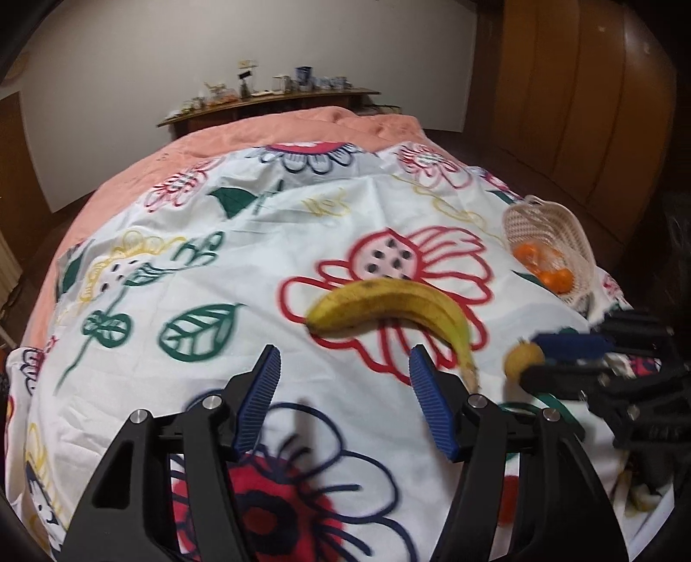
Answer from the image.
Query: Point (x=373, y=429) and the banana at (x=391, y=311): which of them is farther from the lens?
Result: the banana at (x=391, y=311)
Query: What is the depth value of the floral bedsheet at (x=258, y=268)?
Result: ~22.6 centimeters
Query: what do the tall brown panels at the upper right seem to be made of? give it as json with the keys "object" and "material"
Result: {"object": "tall brown panels", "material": "wood"}
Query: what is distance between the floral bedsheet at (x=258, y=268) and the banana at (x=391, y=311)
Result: ~11.9 centimeters
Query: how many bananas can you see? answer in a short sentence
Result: there is one banana.
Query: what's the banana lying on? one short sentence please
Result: it's lying on a bed covered with a white floral sheet.
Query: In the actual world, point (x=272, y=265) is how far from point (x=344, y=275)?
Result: ~6.5 centimeters
